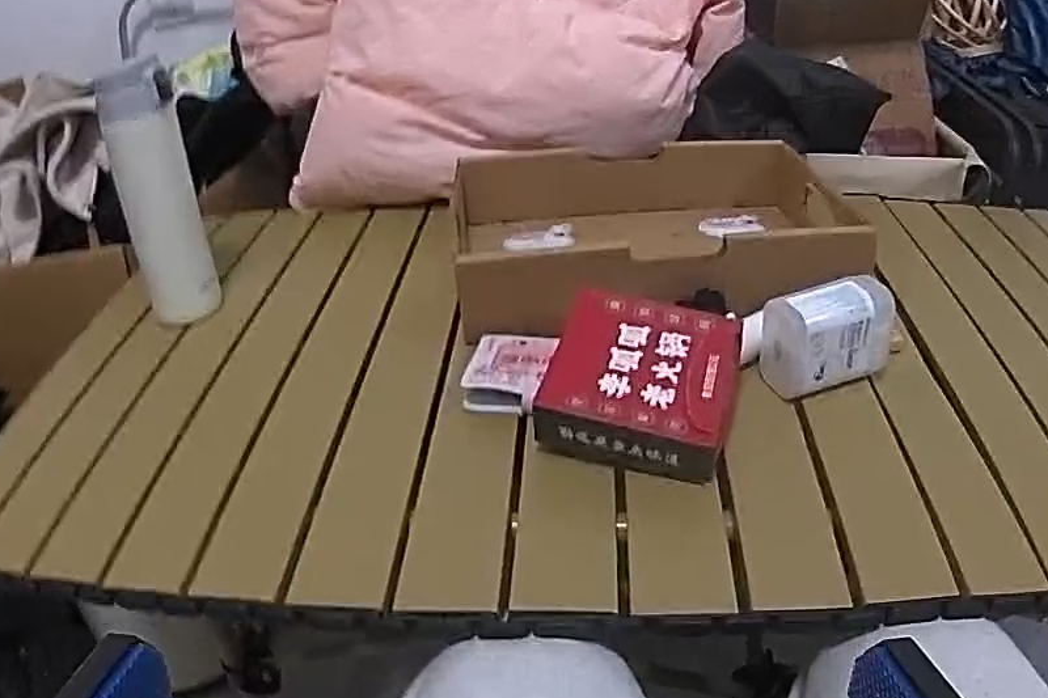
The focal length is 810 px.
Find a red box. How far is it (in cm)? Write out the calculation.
Position in the image: (634, 386)
Opposite edges: (545, 366), (734, 404)
Apparent size = sqrt((734 - 545)**2 + (404 - 366)**2) = 193 px
Physical size ~ 11.0 cm
Depth = focal length * physical size / apparent size = 810 * 11.0 / 193 = 46.2 cm
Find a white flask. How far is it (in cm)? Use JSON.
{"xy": [160, 193], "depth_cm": 58.4}
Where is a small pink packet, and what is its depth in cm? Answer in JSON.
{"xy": [507, 373], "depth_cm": 51.8}
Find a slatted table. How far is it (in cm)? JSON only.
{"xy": [304, 441], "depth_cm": 50.7}
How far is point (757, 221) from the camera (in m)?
0.711
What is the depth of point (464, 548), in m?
0.424
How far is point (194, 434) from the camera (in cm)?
52.4
